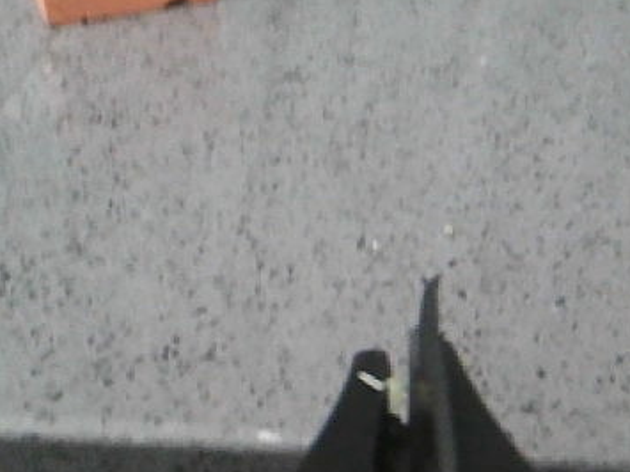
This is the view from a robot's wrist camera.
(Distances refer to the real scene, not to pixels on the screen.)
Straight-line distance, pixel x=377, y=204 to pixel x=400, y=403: 0.14 metres.
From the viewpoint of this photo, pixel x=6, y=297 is 0.21 metres away.
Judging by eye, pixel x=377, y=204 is 0.23 metres from the camera.
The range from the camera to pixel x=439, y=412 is 0.09 metres.
